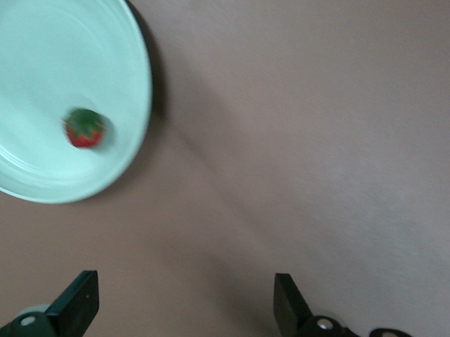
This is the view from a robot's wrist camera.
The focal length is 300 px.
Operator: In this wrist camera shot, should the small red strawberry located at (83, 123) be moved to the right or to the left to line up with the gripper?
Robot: right
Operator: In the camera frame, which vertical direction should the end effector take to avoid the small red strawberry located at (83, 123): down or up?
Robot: down
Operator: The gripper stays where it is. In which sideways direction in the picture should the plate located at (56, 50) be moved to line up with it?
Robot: right
